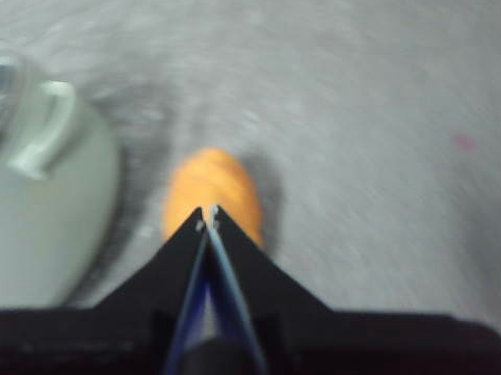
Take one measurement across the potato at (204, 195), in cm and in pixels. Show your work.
Actual span ≈ 6.2 cm
Opposite edges: (168, 192), (259, 200)
Apparent span = √((259 - 168)² + (200 - 192)²) = 91 px
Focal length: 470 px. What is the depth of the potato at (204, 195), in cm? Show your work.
Distance = focal length · actual span / apparent span = 470 · 6.2 / 91 = 32.0 cm
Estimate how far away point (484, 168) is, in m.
0.275
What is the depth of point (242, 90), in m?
0.421
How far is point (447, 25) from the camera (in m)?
0.347
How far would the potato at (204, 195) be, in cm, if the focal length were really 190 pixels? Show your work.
Distance = focal length · actual span / apparent span = 190 · 6.2 / 91 = 12.9 cm
